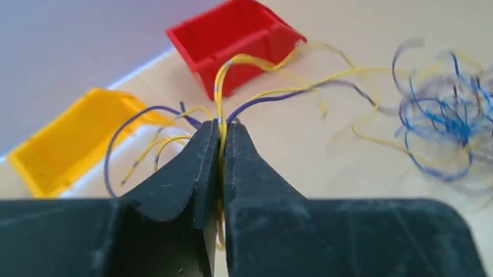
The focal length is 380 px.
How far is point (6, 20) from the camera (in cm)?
51.5
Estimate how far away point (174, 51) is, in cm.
68.6
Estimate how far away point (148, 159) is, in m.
0.477
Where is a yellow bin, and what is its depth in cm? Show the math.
Location: (64, 151)
Edge pixels: (25, 181), (131, 95)
Size in the image = sqrt((131 - 25)**2 + (181 - 95)**2) = 136 px
Physical size ~ 17.8 cm
Distance = focal length * physical size / size in the image = 380 * 17.8 / 136 = 49.7 cm
